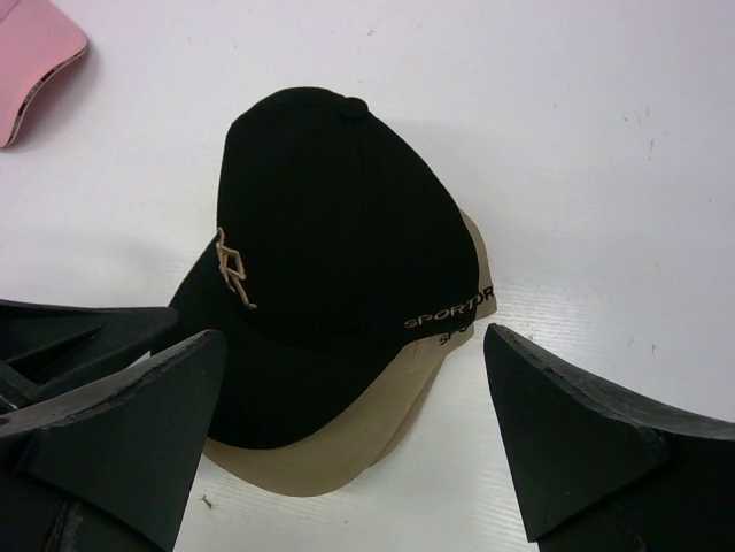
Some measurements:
Question: How far is the surface at (490,225) away from the surface at (616,429)?
Answer: Somewhere around 32.0cm.

Question: Measure how far the surface at (89,85) and the surface at (276,450) are from each other.
Answer: The distance is about 41.0cm.

Question: Please tell me the depth of the surface at (490,225) as seen from the camera.
Answer: About 37.7cm.

